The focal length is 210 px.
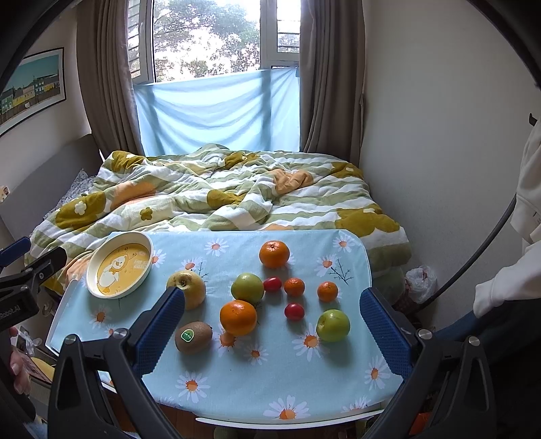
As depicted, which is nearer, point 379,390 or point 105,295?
point 379,390

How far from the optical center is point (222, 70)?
1163 millimetres

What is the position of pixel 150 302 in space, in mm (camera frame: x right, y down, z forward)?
(-235, 141, 340)

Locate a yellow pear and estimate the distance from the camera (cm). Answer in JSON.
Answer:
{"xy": [191, 287], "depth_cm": 31.6}

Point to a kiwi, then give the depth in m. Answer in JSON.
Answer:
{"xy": [193, 337], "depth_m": 0.266}

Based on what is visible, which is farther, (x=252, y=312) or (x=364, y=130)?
(x=364, y=130)

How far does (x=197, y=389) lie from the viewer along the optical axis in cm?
22.9

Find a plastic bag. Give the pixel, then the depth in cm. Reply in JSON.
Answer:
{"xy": [421, 279], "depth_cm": 65.0}

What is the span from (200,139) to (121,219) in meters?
0.984

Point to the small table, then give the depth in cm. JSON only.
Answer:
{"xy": [237, 382], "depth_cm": 24.4}

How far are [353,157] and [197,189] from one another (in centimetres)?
108.5

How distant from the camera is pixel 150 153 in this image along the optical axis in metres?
1.469

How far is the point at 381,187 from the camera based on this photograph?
41.48 inches

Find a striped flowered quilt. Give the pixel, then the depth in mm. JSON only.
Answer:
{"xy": [220, 192], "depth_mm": 875}

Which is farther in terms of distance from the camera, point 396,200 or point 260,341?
point 396,200

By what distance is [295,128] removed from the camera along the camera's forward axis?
1.474 metres

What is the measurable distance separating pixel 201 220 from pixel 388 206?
948 millimetres

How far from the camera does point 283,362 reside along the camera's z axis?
27.0 cm

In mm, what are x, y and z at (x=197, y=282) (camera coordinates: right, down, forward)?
(-123, 88, 329)

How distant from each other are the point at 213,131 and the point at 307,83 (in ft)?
2.624

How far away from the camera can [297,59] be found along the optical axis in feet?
3.610

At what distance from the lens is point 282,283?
38.2 cm
